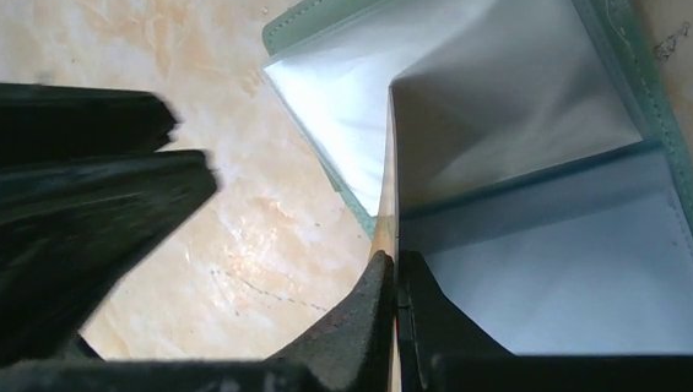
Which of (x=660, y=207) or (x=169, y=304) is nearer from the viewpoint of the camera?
(x=660, y=207)

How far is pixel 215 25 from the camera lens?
0.20 metres

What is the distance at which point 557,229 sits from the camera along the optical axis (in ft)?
0.45

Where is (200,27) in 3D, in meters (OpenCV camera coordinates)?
(-0.053, -0.062, 0.203)

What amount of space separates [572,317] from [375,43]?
9.3cm

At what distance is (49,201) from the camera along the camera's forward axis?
0.09 m

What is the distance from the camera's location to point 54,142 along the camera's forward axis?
11.3cm

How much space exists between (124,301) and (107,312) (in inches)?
0.88

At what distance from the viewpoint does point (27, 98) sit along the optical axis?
10.4cm

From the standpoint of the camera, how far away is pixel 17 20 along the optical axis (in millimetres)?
263

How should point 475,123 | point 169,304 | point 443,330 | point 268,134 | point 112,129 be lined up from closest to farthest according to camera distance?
point 443,330, point 112,129, point 475,123, point 268,134, point 169,304

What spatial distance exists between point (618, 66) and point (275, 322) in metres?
0.17

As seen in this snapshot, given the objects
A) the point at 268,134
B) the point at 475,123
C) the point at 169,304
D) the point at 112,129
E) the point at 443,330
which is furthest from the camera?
the point at 169,304

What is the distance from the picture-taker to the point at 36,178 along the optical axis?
0.292 ft

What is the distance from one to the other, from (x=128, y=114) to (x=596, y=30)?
0.355 feet

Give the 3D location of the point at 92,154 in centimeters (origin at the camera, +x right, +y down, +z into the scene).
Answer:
(-5.4, -0.9, 12.1)

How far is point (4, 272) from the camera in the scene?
0.292ft

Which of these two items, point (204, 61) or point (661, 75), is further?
point (204, 61)

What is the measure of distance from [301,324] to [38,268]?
0.468 feet

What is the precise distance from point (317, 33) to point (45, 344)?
0.346ft

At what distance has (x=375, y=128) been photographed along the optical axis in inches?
6.09

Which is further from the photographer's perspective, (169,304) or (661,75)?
(169,304)

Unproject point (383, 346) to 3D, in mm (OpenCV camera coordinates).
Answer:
(6, 24, 86)
